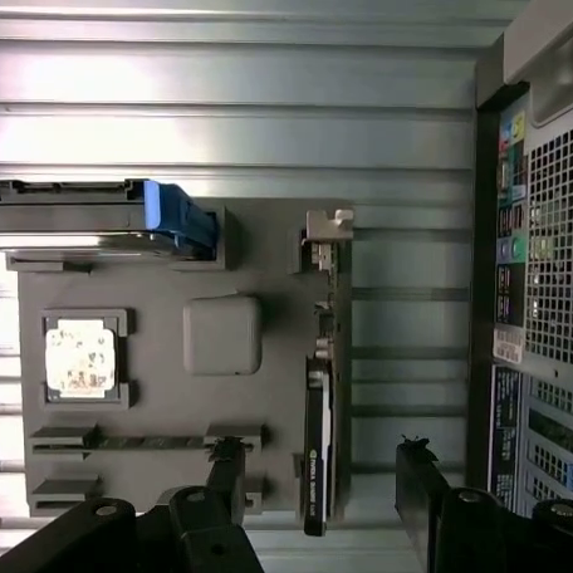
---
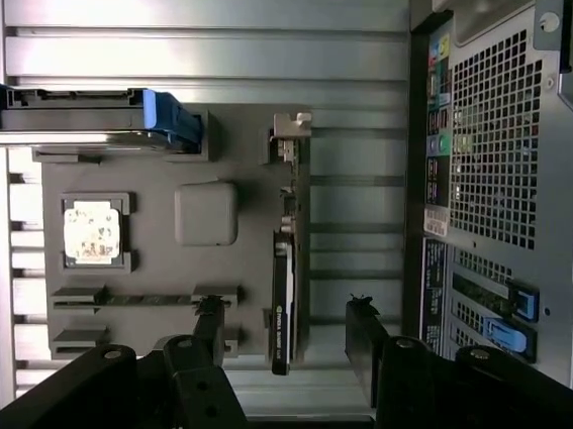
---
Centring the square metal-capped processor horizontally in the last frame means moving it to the right.
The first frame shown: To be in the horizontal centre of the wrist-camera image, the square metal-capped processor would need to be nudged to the right.
